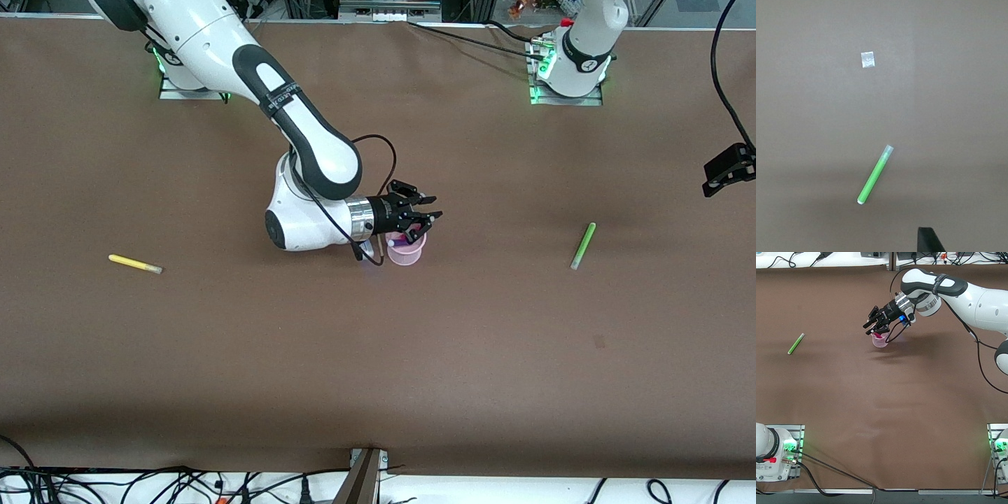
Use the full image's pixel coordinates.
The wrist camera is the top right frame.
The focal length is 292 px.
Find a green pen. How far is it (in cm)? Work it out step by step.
Location: (875, 174)
Endpoints: (859, 203), (890, 146)
Span in pixels = √((890 − 859)² + (203 − 146)²) = 65 px
Real span ≈ 13.0 cm
Depth = focal length × real span ÷ span in pixels = 292 × 13.0 ÷ 65 = 58.4 cm
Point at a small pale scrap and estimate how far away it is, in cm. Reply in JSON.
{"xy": [868, 59], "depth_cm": 56.8}
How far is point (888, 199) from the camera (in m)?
0.586
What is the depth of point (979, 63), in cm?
56.1
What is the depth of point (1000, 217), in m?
0.580
